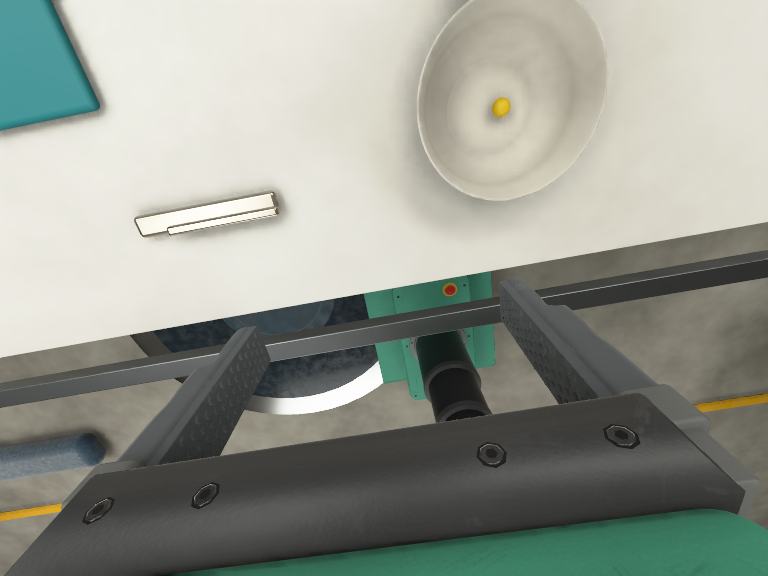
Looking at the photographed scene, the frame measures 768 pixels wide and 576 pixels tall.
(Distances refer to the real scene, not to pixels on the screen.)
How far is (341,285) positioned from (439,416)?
0.502 metres

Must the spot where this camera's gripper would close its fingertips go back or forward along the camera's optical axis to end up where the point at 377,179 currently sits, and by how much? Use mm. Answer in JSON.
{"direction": "forward", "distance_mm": 247}

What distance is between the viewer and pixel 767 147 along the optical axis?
39.9 centimetres

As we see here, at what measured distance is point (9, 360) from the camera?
1.388 m

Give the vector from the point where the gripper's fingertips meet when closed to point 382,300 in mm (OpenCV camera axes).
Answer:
(-3, 29, 1036)

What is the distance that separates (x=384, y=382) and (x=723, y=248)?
1.448 metres

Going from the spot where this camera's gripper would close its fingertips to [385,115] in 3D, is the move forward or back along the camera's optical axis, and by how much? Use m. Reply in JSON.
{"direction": "forward", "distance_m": 0.219}

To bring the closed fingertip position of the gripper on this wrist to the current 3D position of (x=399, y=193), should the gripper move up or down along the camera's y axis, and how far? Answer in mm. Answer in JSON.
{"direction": "up", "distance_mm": 134}

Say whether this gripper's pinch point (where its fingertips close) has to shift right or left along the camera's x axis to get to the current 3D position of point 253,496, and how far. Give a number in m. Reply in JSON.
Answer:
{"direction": "left", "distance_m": 0.020}

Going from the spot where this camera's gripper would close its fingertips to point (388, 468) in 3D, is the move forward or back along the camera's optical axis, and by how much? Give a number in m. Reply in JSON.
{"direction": "back", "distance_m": 0.096}

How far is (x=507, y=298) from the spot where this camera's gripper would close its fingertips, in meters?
0.057

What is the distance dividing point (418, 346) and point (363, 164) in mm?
777

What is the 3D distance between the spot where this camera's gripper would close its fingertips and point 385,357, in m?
1.166

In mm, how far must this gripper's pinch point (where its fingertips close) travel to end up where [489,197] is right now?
248

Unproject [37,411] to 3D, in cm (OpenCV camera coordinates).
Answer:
(-159.4, 56.8, 150.3)

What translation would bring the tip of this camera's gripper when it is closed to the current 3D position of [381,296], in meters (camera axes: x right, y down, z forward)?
(-0.007, 0.015, 1.029)

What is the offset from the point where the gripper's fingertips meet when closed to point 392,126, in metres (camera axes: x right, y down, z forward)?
(0.012, -0.202, 0.224)

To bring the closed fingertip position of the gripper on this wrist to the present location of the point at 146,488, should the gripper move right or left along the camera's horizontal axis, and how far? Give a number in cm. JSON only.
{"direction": "left", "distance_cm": 4.3}

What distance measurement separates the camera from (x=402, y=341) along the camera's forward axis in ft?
3.719

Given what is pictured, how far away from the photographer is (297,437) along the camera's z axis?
1.622m
